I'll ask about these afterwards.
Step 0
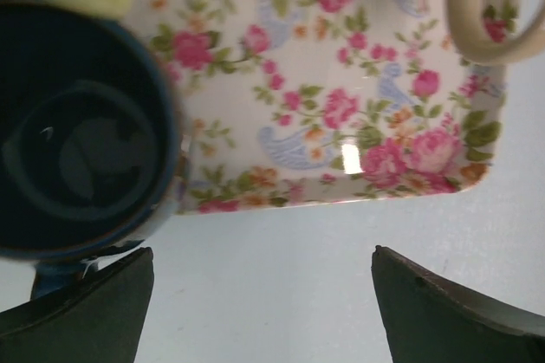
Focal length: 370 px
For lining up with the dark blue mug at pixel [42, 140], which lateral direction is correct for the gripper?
left
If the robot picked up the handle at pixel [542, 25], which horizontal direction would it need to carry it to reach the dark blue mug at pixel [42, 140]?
left
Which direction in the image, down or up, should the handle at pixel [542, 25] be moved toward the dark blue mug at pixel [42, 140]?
down
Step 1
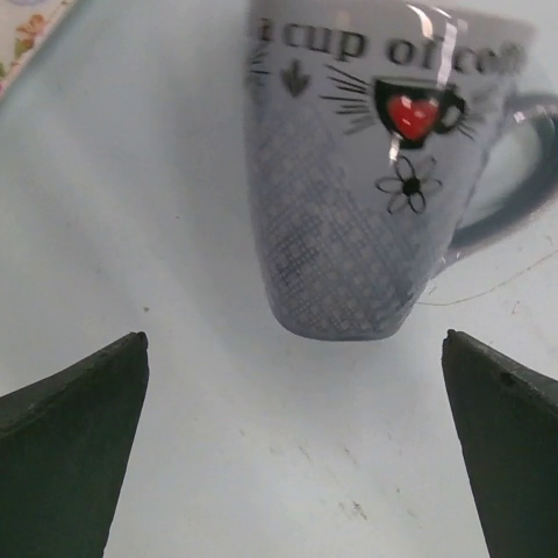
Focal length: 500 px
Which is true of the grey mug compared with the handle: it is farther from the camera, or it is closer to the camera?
closer
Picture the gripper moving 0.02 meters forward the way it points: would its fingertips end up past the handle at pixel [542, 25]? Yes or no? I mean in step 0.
no
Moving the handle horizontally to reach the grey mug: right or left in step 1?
left
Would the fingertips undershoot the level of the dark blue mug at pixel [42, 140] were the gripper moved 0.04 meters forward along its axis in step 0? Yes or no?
no
